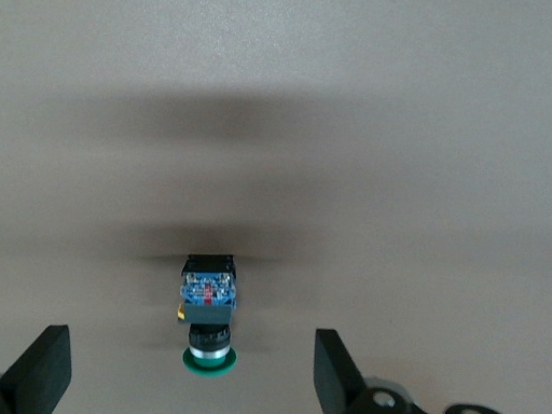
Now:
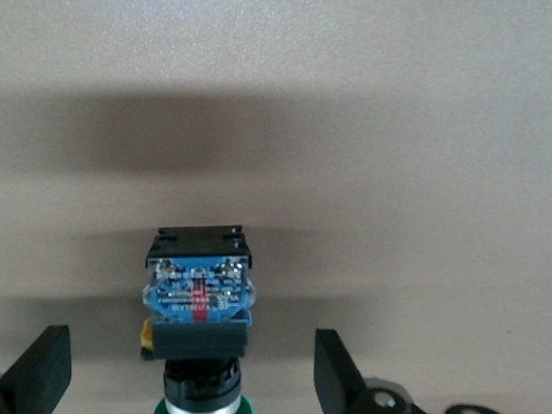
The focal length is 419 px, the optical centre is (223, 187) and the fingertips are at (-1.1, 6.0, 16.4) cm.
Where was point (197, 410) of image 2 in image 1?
[206, 350]
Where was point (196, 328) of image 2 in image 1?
[205, 308]
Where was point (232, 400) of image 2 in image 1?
[225, 346]
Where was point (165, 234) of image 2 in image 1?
[191, 258]
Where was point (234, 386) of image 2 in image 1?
[226, 339]
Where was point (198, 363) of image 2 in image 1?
[207, 326]
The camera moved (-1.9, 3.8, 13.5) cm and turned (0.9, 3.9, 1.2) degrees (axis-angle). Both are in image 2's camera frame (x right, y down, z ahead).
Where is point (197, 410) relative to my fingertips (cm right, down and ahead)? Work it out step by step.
Match in image 1: (206, 350)
Lens distortion: small
Without the rotation = (206, 350) rotated by (-0.9, -3.9, -1.2) degrees = (181, 359)
Shift in y = 359 - 410 = -51 px
Pixels from centre = 359 - 187 = 172 px
Depth = (focal length × move down - pixels from centre × move ahead) / shift = (419 × 3.8 - 172 × 13.5) / (-51) = (1592.2 - 2322) / (-51) = -729.8 / (-51) = 14.3 cm
Right of the camera = (x - centre x) × depth / focal length = (197 - 223) × 14.3 / 419 = -0.9 cm
Down from the camera = (y - centre y) × depth / focal length = (410 - 187) × 14.3 / 419 = 7.6 cm
From the fingertips = (right, down, depth) - fingertips = (-0.9, 7.6, 14.3) - (-1.1, 6.0, 16.4) = (0.2, 1.6, -2.1) cm
If I closed now, would that point be between the fingertips? maybe
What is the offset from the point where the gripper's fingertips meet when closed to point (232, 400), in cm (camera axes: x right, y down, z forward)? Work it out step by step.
Match in image 1: (225, 346)
Lens distortion: small
Without the rotation = (225, 346) rotated by (-0.9, -3.9, -1.2) degrees = (200, 354)
Shift in y = 354 - 400 = -46 px
Pixels from centre = 354 - 187 = 167 px
Depth = (focal length × move down - pixels from centre × move ahead) / shift = (419 × 3.8 - 167 × 13.5) / (-46) = (1592.2 - 2254.5) / (-46) = -662.3 / (-46) = 14.4 cm
Right of the camera = (x - centre x) × depth / focal length = (232 - 223) × 14.4 / 419 = 0.3 cm
Down from the camera = (y - centre y) × depth / focal length = (400 - 187) × 14.4 / 419 = 7.3 cm
From the fingertips = (right, down, depth) - fingertips = (0.3, 7.3, 14.4) - (-1.1, 6.0, 16.4) = (1.4, 1.3, -2.0) cm
If I closed now, would that point be between the fingertips? maybe
